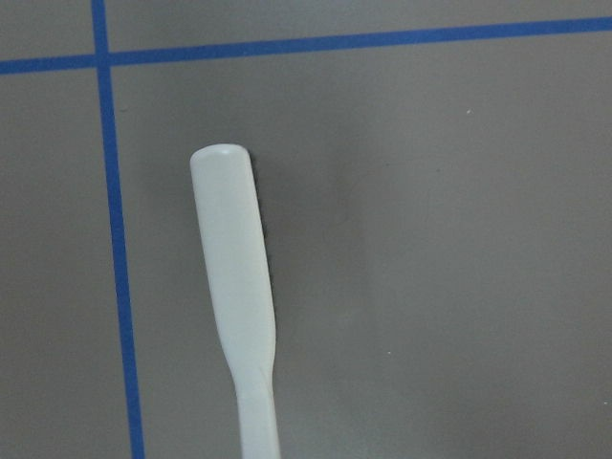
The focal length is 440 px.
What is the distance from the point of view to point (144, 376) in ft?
1.111

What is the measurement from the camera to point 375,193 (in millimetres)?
332

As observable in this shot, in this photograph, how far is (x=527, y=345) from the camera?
0.339m

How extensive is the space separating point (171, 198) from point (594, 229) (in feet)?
1.051

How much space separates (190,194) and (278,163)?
0.070 metres

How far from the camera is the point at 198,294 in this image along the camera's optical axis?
0.336 metres

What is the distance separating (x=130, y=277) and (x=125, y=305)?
2.2 centimetres

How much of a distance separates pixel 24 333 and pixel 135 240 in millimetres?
111

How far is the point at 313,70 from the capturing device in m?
0.326

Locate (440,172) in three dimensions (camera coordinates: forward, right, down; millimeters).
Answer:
(331, 100, -42)

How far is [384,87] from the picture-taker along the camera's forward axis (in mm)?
327

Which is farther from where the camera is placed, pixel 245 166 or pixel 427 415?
pixel 427 415

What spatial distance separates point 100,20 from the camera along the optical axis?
0.324 metres

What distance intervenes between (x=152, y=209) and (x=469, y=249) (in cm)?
24.1

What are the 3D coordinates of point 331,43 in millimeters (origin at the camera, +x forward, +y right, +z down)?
(324, 18, -135)

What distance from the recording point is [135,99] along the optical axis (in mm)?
327

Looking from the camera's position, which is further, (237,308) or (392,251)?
(392,251)

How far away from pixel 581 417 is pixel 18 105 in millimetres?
490

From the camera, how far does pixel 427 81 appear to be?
1.072 feet

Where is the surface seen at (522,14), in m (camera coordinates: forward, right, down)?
(0.324, 0.158, -0.157)

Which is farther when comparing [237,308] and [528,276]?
[528,276]
